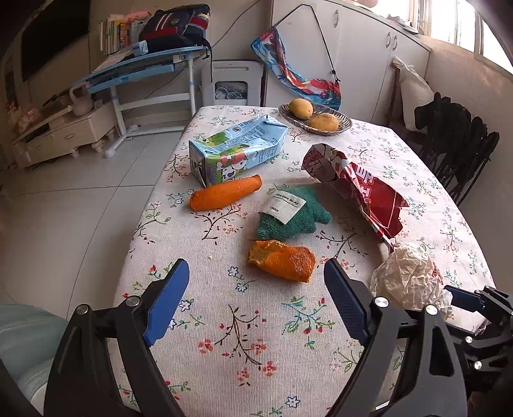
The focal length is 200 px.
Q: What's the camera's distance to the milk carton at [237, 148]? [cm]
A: approximately 21.0 cm
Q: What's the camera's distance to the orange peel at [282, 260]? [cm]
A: approximately 14.0 cm
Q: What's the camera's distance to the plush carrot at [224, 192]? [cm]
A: approximately 18.8 cm
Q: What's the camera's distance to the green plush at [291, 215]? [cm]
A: approximately 16.1 cm
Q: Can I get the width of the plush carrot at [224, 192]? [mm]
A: approximately 23 mm
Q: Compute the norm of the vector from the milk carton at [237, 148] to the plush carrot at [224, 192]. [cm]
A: approximately 5.6 cm
